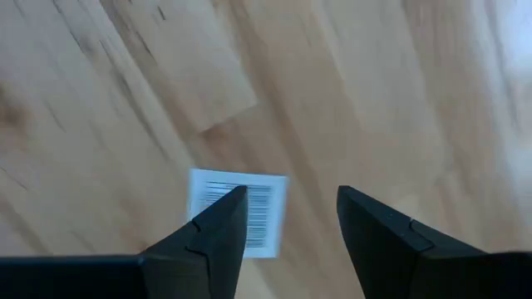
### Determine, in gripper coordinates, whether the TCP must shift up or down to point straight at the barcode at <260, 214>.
down

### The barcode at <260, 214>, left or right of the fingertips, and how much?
1.7cm left

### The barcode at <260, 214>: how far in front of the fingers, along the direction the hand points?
3.2cm

